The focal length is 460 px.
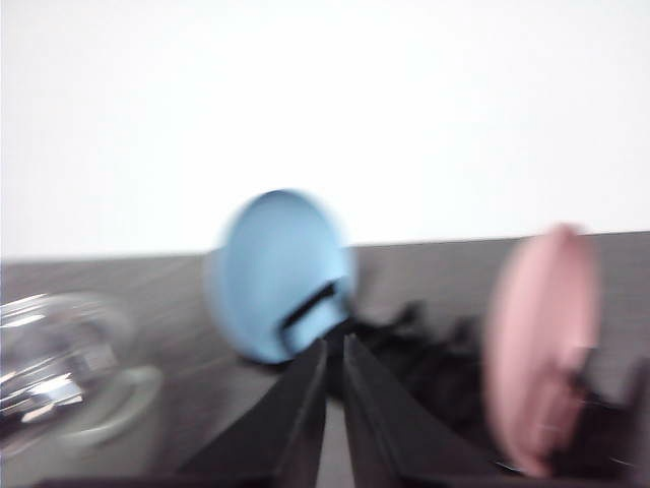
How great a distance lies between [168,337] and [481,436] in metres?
0.425

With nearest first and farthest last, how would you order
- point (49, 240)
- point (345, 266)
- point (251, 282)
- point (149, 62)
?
point (251, 282), point (345, 266), point (149, 62), point (49, 240)

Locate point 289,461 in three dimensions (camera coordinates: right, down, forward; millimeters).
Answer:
(-7, 34, 72)

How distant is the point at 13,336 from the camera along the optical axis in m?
0.470

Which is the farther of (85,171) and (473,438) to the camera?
(85,171)

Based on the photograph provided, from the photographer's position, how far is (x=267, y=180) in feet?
2.566

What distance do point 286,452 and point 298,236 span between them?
1.669 ft

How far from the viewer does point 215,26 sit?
689 millimetres

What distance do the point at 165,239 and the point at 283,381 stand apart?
2.708 feet

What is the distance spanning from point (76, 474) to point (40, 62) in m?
0.694

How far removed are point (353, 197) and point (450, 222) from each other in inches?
6.46

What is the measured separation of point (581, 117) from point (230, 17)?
0.527 metres

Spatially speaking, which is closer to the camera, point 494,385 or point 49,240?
point 494,385

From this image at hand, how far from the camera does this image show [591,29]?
607mm

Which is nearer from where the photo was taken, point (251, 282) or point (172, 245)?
point (251, 282)

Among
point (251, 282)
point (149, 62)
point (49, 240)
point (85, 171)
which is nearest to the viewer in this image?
point (251, 282)

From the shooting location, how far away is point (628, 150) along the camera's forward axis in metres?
0.665

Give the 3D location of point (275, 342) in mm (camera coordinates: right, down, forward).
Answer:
(-66, 113, 522)

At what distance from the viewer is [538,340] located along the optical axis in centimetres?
38.1

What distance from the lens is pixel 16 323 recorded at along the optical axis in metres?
0.469

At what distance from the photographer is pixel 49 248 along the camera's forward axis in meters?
0.915

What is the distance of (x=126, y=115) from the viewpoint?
2.540 feet

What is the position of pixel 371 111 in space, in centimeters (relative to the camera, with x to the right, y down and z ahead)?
(5.7, -20.1, 70.4)
